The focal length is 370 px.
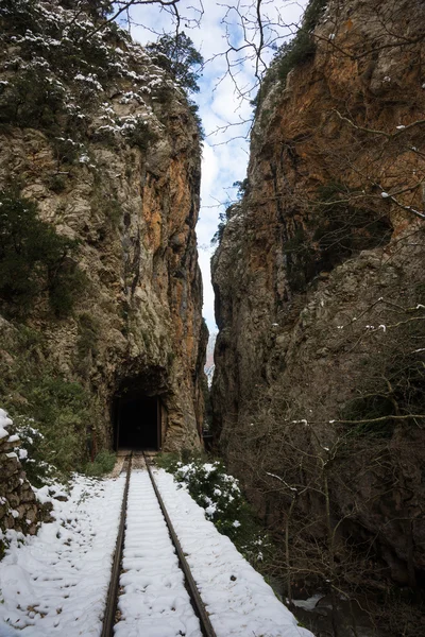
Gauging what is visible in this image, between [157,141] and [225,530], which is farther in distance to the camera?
[157,141]

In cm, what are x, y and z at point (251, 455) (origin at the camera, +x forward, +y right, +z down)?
(1212, 128, 453)

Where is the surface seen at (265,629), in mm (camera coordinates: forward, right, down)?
(3488, 498, 2943)

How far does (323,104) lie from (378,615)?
23.1m

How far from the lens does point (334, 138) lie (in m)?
5.86

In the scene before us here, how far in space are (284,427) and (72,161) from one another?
56.2 ft

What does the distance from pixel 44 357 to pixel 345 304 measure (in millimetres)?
12126

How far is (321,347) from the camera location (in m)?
14.8

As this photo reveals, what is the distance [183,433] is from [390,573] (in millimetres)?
13543

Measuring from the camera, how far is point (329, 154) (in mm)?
4438

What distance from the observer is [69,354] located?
14633 millimetres

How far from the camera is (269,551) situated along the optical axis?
941 centimetres

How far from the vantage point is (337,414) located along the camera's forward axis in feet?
35.0

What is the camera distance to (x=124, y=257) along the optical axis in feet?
65.5

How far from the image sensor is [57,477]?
8.58 metres

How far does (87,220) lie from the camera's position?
1816 centimetres

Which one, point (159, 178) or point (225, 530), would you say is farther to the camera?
point (159, 178)

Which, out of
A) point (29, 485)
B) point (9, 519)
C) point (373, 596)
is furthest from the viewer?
point (373, 596)

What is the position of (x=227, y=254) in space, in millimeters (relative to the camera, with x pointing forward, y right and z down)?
(34594, 1447, -6038)

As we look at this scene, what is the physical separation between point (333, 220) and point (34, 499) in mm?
6268

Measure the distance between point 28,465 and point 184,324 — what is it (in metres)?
21.7

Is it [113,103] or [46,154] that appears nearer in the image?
[46,154]

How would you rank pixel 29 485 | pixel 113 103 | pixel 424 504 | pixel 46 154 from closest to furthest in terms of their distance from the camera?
pixel 29 485 < pixel 424 504 < pixel 46 154 < pixel 113 103
